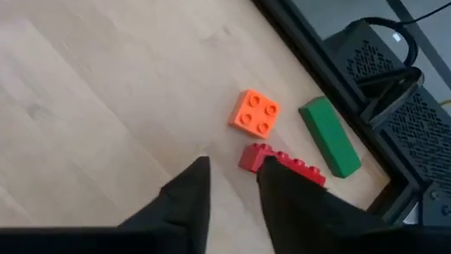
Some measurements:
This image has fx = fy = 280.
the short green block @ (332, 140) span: 3.0 in
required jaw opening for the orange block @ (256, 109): 1.4 in
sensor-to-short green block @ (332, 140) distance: 9.9 in
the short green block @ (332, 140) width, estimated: 1.1 in
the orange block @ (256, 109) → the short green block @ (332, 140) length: 3.1 in
